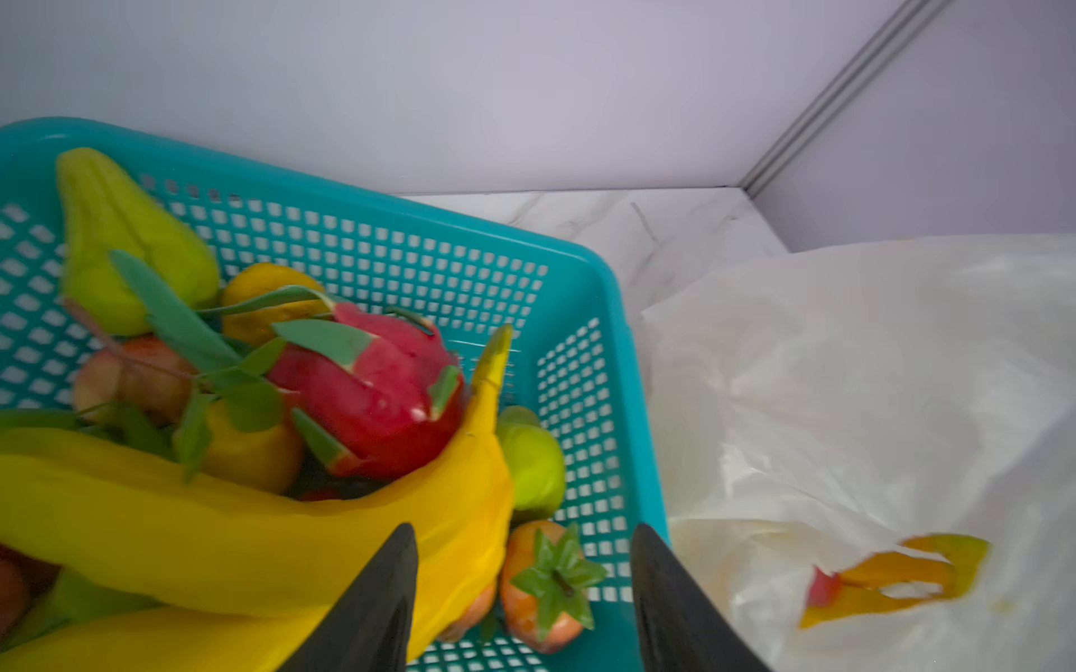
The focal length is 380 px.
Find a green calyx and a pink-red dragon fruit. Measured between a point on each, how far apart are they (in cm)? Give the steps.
Green calyx: pixel (544, 587), depth ≈ 19.1 cm
Pink-red dragon fruit: pixel (373, 395), depth ≈ 19.6 cm
Difference in the image plane ≈ 12.6 cm
Depth difference = 19.6 - 19.1 = 0.5 cm
Total distance = √(difference in the image plane² + depth difference²) = √(12.6² + 0.5²) = 12.6 cm
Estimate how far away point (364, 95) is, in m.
0.32
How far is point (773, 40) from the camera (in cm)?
44.8
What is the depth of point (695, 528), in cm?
25.1
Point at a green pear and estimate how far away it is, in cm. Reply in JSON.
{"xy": [116, 233], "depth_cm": 19.7}
